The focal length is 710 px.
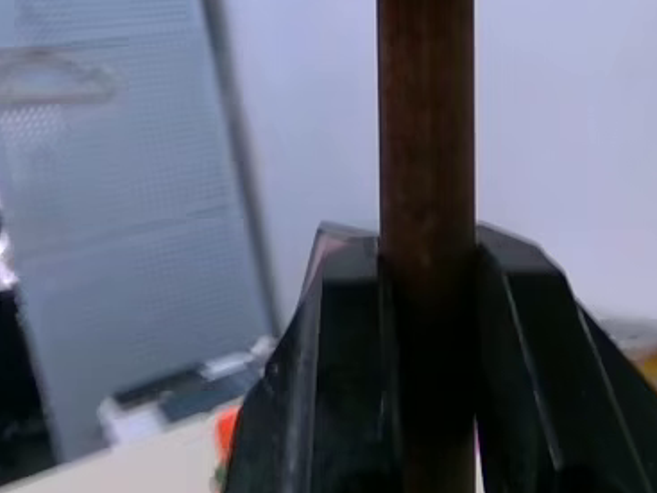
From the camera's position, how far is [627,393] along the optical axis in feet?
0.218

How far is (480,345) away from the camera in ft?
0.267

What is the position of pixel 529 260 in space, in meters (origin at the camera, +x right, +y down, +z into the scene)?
(0.024, 0.002, 0.084)

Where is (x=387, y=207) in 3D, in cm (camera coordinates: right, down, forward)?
(0.7, -0.5, 8.7)

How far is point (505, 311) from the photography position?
7.6 centimetres

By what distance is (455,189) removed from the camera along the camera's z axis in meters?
0.085

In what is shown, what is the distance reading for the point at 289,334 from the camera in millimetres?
77

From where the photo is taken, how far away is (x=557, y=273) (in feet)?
0.268

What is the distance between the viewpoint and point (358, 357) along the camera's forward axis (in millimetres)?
70

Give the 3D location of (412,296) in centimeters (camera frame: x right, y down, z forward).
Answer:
(1.0, 0.6, 8.6)

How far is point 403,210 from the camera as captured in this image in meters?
0.085

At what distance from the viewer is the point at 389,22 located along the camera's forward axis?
87mm
